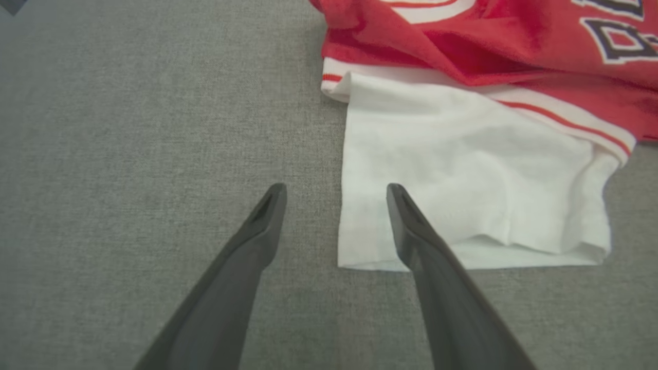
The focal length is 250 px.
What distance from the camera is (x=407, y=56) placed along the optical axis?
122 millimetres

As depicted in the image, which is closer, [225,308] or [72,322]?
[225,308]

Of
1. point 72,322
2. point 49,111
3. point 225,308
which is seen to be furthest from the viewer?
point 49,111

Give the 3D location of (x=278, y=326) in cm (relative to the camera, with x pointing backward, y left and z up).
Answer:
(-10.4, 2.0, -6.2)

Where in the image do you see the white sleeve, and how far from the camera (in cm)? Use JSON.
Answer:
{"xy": [473, 169], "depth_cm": 11.5}

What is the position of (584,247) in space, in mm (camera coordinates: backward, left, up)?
(-104, -112, -31)

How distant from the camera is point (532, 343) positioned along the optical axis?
0.335 ft

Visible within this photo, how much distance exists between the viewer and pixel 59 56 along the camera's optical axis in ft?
0.520

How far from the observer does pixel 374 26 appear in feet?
0.364

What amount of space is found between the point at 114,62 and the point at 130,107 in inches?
1.65

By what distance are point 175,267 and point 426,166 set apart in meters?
0.123

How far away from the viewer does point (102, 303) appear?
10.5 centimetres

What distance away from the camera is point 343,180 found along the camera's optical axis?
118 millimetres

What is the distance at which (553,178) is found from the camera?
114mm

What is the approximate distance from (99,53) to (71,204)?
0.338 ft

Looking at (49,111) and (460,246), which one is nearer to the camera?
(460,246)

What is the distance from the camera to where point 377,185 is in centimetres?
11.9

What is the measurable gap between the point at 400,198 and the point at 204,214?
88 mm
